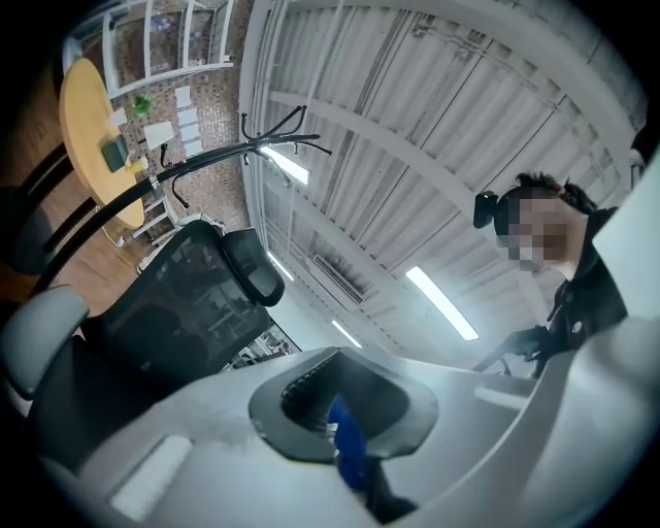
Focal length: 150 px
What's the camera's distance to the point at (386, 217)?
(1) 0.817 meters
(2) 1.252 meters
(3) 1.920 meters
3

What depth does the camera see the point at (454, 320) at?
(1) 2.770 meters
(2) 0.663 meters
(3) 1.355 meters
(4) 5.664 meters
3

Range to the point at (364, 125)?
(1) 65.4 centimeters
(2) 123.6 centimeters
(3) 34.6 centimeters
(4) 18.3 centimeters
2

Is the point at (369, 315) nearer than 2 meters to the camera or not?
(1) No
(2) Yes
1

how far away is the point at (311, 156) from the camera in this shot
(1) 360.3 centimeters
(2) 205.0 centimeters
2

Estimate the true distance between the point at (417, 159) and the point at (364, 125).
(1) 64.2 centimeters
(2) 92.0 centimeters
1

